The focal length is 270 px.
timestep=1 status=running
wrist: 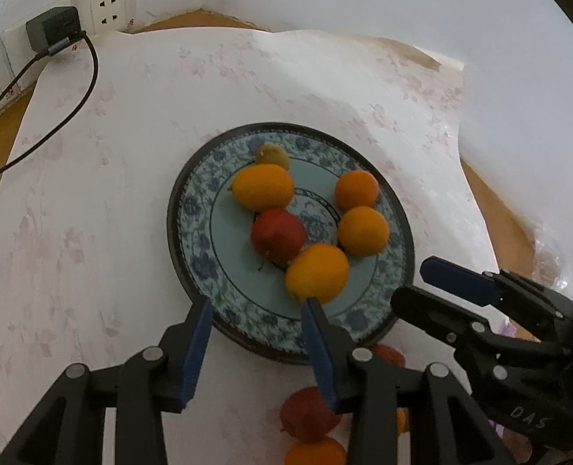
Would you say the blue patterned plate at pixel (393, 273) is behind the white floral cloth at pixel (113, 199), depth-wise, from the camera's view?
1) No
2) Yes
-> 2
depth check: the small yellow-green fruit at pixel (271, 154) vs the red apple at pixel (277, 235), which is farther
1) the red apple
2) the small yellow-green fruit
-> 2
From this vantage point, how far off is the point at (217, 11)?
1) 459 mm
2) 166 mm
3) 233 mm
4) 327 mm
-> 4
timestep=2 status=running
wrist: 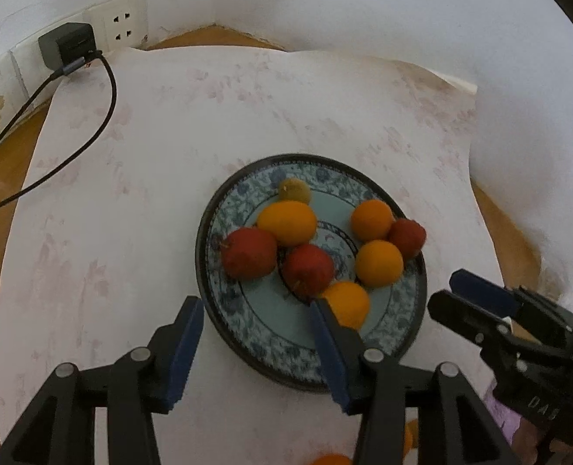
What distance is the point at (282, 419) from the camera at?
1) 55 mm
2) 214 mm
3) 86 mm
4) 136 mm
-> 4
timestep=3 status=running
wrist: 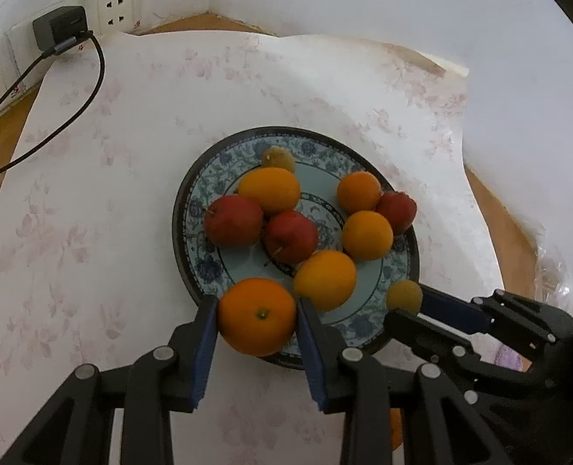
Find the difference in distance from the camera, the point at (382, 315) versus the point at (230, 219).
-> 28 mm.
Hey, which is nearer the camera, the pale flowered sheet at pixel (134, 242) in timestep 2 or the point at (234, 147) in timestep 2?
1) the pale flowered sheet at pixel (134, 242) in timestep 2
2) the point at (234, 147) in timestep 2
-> 1
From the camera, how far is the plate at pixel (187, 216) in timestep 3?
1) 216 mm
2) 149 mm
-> 2
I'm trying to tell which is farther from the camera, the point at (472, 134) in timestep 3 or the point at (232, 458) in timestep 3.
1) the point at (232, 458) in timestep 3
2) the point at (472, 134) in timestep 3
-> 2
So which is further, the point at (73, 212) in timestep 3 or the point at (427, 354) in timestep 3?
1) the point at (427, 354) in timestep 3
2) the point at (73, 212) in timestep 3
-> 2
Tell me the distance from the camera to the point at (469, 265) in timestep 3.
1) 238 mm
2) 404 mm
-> 1
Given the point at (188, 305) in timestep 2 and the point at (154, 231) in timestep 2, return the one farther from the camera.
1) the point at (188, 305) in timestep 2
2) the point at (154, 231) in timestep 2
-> 2
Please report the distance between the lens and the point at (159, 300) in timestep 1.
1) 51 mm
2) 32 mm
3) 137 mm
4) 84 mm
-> 3
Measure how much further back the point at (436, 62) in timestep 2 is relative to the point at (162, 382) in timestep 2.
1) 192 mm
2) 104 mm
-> 1
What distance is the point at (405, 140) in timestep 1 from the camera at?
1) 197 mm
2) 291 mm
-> 2
